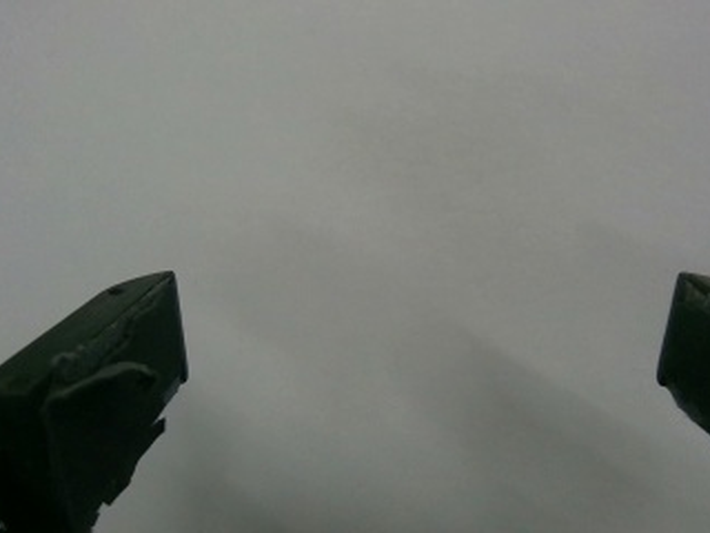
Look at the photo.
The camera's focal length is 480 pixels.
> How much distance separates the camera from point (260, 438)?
0.147 meters
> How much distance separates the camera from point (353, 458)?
0.141 meters
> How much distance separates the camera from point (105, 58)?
0.210 meters
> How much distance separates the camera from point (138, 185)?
0.184 meters
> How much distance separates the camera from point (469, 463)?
0.136 meters
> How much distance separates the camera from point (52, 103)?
0.205 meters
